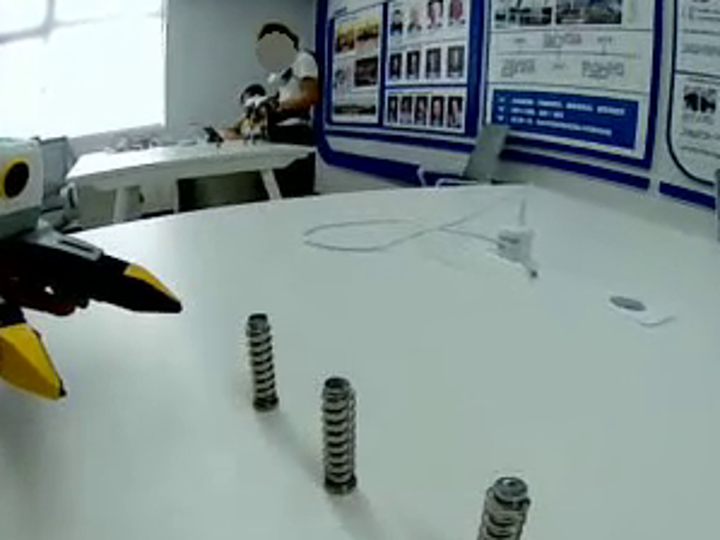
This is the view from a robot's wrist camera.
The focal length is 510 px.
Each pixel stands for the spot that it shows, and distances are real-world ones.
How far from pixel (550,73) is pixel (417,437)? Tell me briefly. My estimate is 2.66 meters.
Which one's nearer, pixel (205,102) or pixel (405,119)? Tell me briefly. That would be pixel (405,119).
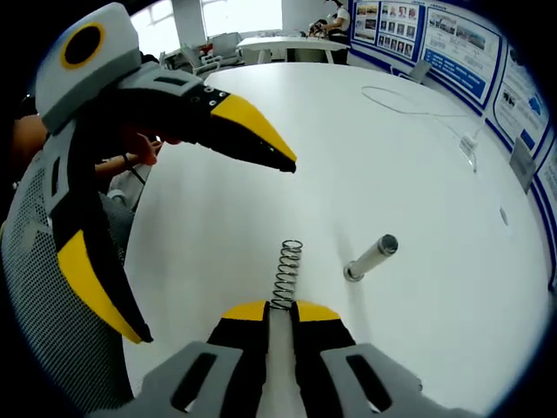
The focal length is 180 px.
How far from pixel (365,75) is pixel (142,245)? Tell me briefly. My estimate is 0.71 meters.
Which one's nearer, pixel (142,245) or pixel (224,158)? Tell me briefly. That would be pixel (142,245).
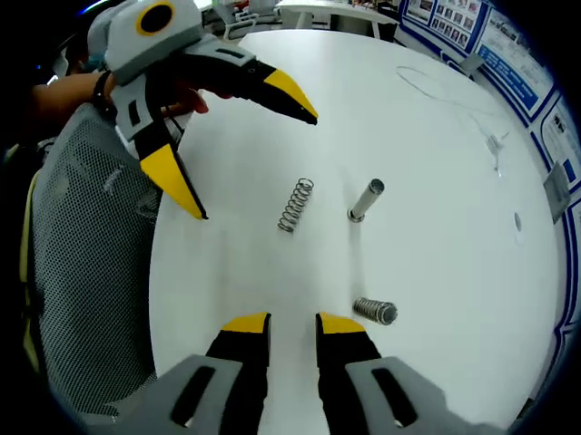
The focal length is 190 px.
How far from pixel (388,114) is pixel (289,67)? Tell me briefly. My estimate is 0.21 meters.
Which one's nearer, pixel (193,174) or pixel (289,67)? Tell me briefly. That would be pixel (193,174).
